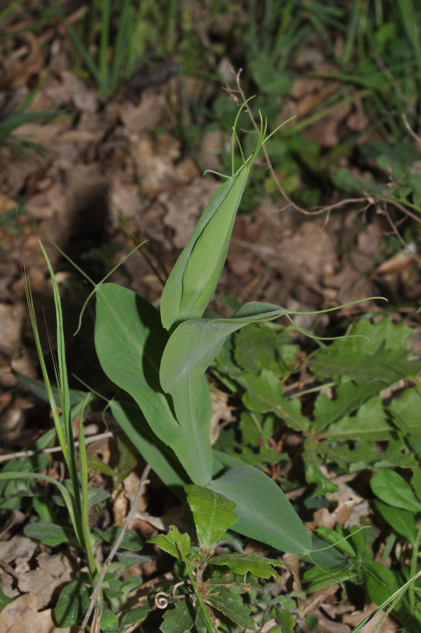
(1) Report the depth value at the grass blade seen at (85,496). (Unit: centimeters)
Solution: 29.9 cm
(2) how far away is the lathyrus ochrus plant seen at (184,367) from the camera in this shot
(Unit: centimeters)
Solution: 29.5 cm
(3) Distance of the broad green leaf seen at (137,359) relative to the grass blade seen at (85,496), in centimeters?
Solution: 5.9 cm
